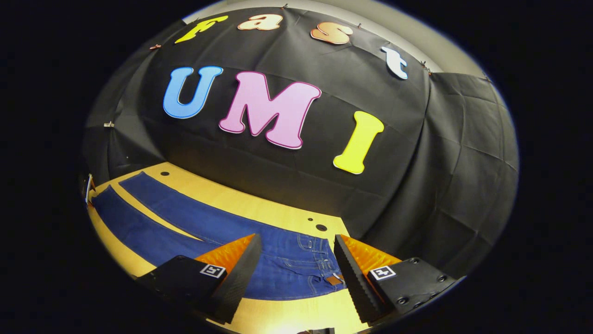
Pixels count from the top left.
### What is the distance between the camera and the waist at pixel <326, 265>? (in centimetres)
Around 38.8 centimetres.

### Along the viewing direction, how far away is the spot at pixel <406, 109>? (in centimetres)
Around 54.4 centimetres.

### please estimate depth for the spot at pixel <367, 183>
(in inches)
Around 25.7 inches.

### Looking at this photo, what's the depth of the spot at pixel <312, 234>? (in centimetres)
Around 53.5 centimetres.

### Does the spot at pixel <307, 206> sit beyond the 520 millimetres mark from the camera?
Yes.

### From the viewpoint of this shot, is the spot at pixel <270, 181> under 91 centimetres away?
Yes.

